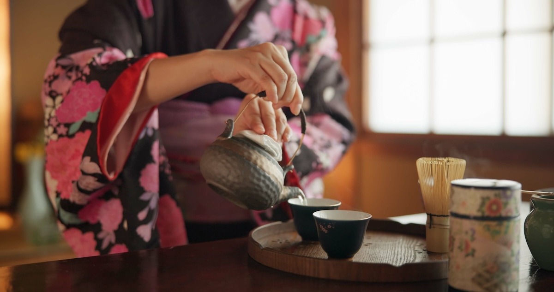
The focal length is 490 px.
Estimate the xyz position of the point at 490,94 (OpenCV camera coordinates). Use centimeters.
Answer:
(101, -24, 231)

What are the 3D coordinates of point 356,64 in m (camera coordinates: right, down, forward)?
(0.47, -0.48, 2.93)

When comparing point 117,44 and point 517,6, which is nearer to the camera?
point 117,44

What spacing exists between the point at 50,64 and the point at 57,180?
0.30m

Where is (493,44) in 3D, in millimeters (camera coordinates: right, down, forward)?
(1010, -473, 2291)

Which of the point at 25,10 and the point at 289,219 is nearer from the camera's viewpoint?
the point at 289,219

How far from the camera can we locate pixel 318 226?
0.78 metres

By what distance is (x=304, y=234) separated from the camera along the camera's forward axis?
0.92m

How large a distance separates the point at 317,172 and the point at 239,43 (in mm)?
450

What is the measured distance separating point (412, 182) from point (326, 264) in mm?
1936

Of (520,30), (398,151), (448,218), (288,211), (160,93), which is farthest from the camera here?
(398,151)

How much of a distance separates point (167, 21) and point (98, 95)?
0.41m

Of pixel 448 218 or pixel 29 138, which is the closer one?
pixel 448 218

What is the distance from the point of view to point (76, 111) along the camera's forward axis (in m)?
1.14

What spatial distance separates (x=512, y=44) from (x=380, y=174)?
3.12 ft

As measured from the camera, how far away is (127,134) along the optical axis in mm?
1212

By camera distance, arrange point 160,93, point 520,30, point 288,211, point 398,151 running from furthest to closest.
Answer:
point 398,151 → point 520,30 → point 288,211 → point 160,93

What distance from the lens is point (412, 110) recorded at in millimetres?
2744

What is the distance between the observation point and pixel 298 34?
5.38ft

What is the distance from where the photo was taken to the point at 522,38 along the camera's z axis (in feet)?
7.11

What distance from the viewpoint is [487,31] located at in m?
2.31

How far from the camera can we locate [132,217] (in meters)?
1.19

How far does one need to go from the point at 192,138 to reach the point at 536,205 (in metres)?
0.87
